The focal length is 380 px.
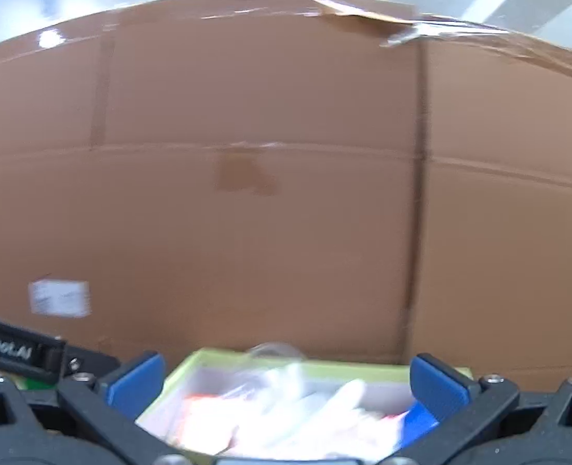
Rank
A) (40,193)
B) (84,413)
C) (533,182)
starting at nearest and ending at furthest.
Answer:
(84,413), (533,182), (40,193)

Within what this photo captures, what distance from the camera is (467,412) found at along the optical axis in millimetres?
68

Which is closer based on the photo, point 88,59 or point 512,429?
point 512,429

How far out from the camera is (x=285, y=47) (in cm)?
34.1

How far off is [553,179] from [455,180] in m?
0.115

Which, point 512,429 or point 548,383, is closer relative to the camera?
point 512,429

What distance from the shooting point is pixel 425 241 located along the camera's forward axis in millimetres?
345

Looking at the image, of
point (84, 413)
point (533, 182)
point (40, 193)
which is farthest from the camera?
point (40, 193)

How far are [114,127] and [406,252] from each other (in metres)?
0.313

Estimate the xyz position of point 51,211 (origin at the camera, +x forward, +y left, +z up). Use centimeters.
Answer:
(36.9, 25.8, 2.7)

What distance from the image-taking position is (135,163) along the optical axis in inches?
14.12

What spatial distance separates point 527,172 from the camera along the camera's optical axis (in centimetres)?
32.7

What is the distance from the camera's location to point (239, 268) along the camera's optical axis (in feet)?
1.188

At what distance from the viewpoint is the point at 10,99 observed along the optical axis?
0.363 meters

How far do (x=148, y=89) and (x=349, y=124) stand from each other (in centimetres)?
20.0

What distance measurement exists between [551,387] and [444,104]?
335 millimetres

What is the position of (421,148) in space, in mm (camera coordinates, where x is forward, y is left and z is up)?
(343, -127, 80)

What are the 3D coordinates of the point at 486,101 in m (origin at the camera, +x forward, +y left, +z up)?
(0.327, -0.194, 0.131)

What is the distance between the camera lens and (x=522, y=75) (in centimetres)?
32.0

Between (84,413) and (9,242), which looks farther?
(9,242)

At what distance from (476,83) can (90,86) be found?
394 mm

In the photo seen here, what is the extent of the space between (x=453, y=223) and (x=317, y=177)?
0.136 m

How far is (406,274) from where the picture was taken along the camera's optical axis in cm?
35.4
